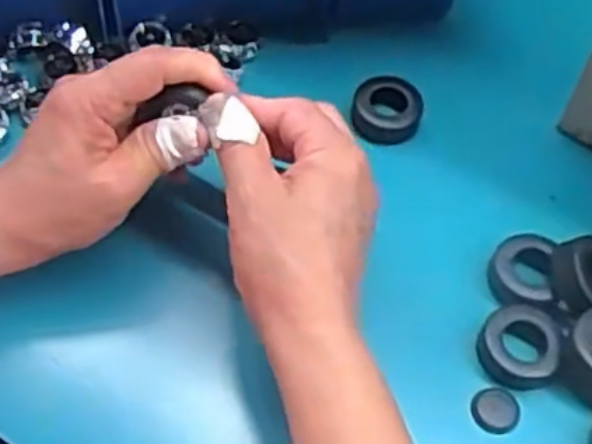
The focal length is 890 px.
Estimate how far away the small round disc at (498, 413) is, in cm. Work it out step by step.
Opposite edges: (470, 410), (520, 410)
Actual size: about 2.2 cm
Size in pixels = 520 - 470 = 50 px
Depth = focal length * actual size / size in pixels = 890 * 2.2 / 50 = 39.2 cm
